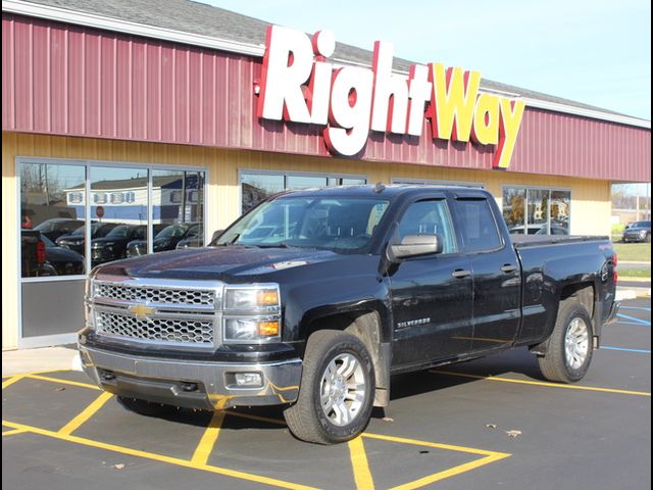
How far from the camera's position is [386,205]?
752 centimetres

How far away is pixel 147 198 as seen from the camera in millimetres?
13305

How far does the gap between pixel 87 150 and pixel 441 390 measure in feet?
21.7

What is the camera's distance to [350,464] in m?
6.01

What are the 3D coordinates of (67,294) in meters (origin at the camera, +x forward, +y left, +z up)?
(12.34, 3.74, -0.72)

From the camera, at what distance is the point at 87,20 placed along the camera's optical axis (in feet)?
37.5

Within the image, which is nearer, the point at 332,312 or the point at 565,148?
the point at 332,312

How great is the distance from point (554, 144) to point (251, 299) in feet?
54.8

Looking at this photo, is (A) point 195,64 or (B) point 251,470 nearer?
(B) point 251,470

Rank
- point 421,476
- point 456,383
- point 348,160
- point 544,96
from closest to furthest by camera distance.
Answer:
point 421,476 < point 456,383 < point 348,160 < point 544,96

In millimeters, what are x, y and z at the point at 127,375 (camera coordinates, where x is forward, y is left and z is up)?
(6375, 1491, -973)

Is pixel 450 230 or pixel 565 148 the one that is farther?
pixel 565 148

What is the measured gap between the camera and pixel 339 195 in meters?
7.88

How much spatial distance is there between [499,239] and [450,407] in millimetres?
1749

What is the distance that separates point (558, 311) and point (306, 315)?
12.9 ft

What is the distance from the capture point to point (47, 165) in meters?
12.1

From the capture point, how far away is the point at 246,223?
821cm

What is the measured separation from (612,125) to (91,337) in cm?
1975

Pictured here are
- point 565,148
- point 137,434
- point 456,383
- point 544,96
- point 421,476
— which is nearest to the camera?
point 421,476

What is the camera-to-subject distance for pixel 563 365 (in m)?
9.06

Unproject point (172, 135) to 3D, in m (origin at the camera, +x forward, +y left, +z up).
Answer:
(12.62, 2.27, 1.62)

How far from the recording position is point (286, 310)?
613 centimetres

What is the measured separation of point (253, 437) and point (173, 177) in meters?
7.65
